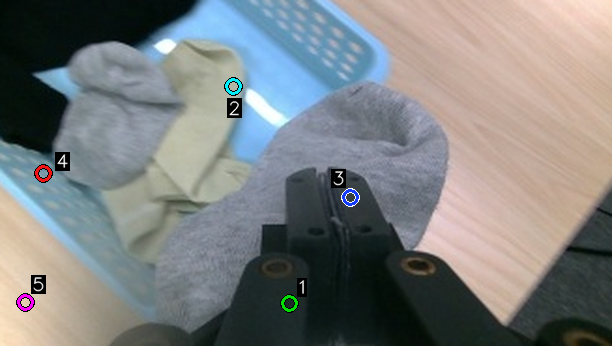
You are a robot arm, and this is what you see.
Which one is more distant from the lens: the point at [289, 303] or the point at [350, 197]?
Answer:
point at [350, 197]
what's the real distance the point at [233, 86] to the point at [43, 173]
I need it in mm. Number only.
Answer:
147
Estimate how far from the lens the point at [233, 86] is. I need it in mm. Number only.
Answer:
311
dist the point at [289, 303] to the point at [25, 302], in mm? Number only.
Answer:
327
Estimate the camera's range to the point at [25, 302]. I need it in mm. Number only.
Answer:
297
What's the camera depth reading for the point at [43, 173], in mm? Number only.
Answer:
270
